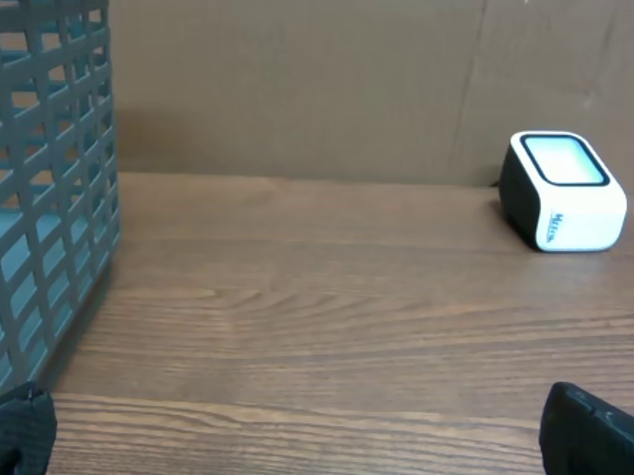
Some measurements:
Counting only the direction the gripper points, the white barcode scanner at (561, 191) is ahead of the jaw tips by 354mm.
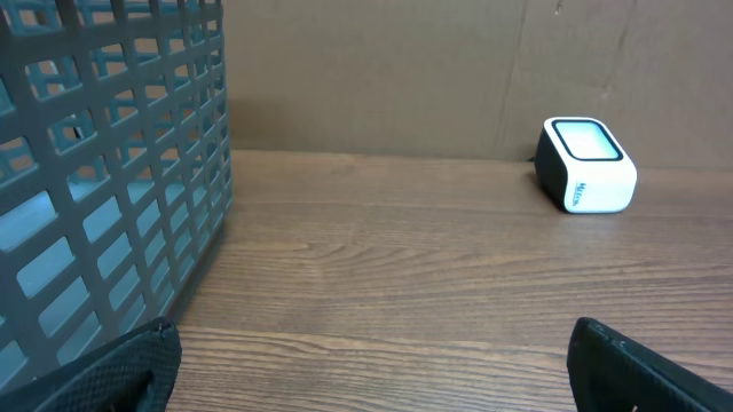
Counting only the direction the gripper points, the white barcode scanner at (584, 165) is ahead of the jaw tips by 354mm.
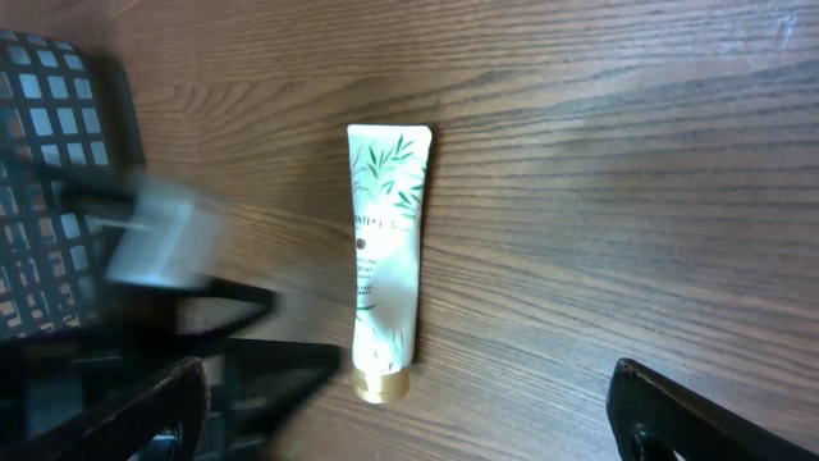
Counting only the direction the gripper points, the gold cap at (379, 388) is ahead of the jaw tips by 165mm.
